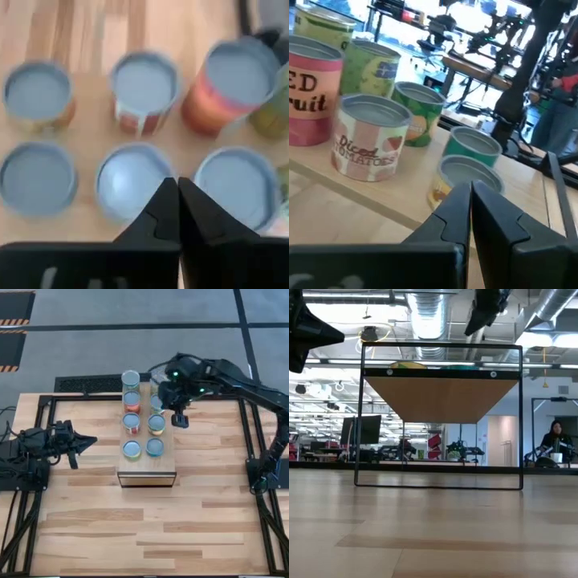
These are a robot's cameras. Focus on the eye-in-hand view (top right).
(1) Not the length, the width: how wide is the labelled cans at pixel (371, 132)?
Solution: 59 millimetres.
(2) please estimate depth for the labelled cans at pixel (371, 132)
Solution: 207 millimetres.
